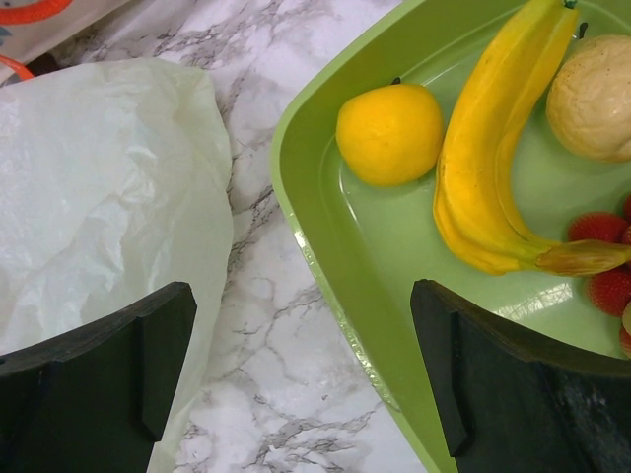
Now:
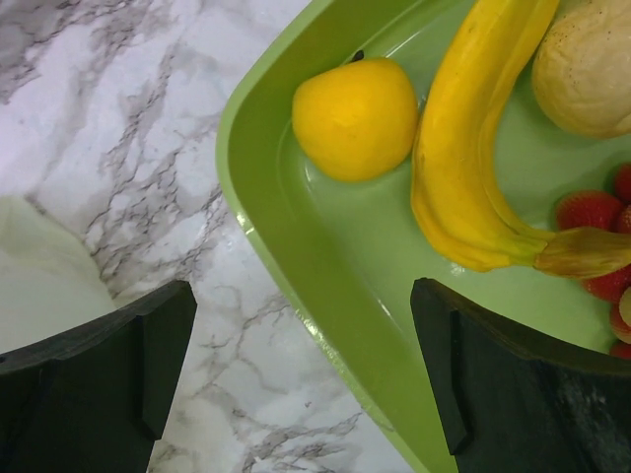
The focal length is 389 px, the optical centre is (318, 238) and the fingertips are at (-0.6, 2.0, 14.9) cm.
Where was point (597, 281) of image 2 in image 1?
[604, 295]
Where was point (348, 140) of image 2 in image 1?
[380, 147]
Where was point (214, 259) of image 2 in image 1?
[255, 252]
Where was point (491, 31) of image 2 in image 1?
[504, 62]
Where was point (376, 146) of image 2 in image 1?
[404, 154]
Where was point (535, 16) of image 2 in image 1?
[546, 54]
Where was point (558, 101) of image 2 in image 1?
[566, 127]
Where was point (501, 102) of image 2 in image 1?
[518, 127]
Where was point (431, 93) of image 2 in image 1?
[453, 113]
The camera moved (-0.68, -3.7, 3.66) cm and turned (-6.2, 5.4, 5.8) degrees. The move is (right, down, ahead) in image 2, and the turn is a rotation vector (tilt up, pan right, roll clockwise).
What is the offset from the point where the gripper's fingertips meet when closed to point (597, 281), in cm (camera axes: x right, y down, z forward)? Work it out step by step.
In image 1: (604, 295)
Lens distortion: small
Without the rotation = (604, 295) rotated by (6.2, -5.4, -5.8) degrees = (552, 225)
Parallax in y = 225 − 281 = -56 px
Pixels from centre = 225 − 238 = -13 px
Depth = (focal length × move down − pixels from centre × move ahead) / parallax = (389 × (-3.7) − (-13) × 3.66) / (-56) = (-1439.3 − (-47.58)) / (-56) = -1391.72 / (-56) = 24.9 cm
Right of the camera ≈ 18.2 cm
Down from the camera ≈ 2.8 cm
Offset = (right, down, depth) − fingertips = (18.2, 2.8, 24.9) − (-0.6, 2.0, 14.9) = (18.8, 0.8, 10.0) cm
Between the fingers? no
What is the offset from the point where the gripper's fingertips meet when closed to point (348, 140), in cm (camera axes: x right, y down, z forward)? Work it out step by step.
In image 1: (380, 147)
Lens distortion: small
Without the rotation = (380, 147) rotated by (6.2, -5.4, -5.8) degrees = (332, 98)
Parallax in y = 98 − 140 = -42 px
Pixels from centre = 98 − 238 = -140 px
Depth = (focal length × move down − pixels from centre × move ahead) / parallax = (389 × (-3.7) − (-140) × 3.66) / (-42) = (-1439.3 − (-512.4)) / (-42) = -926.9 / (-42) = 22.1 cm
Right of the camera = (x − centre x) × depth / focal length = (348 − 318) × 22.1 / 389 = 1.7 cm
Down from the camera = (y − centre y) × depth / focal length = (140 − 238) × 22.1 / 389 = -5.6 cm
Offset = (right, down, depth) − fingertips = (1.7, -5.6, 22.1) − (-0.6, 2.0, 14.9) = (2.3, -7.6, 7.2) cm
Between the fingers? no
